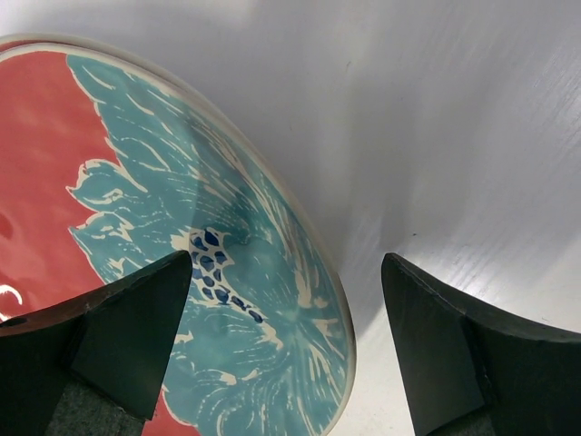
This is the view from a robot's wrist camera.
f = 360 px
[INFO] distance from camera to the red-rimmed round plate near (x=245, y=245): 14.4 cm
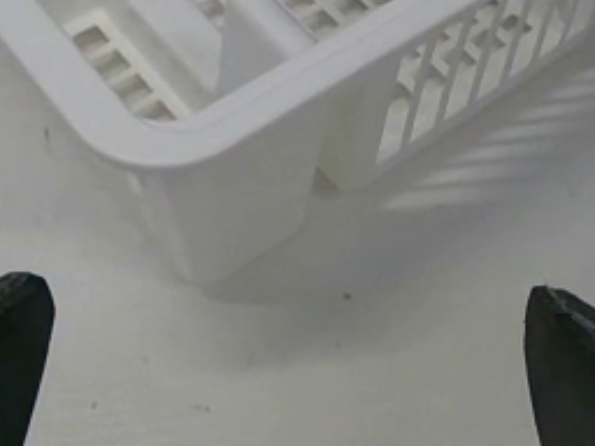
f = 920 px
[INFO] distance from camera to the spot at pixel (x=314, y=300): 39.1 cm
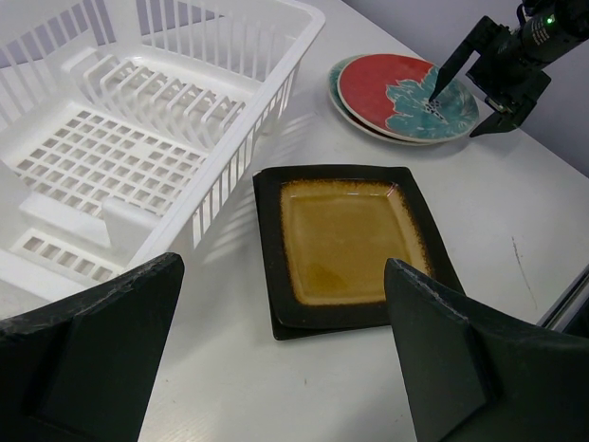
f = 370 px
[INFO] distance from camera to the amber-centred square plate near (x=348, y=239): 42.0 cm
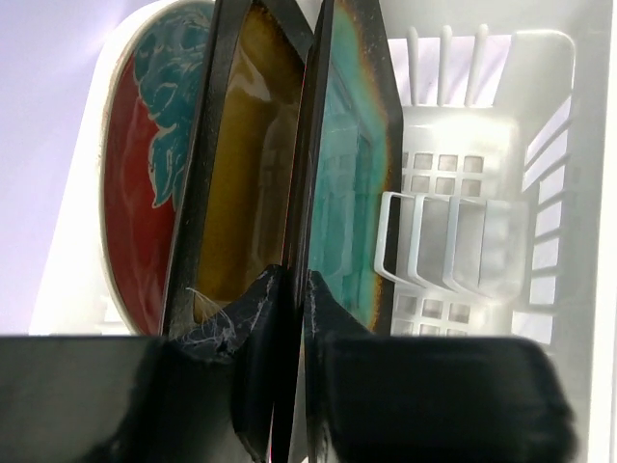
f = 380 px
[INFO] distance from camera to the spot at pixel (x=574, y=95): 19.8 cm
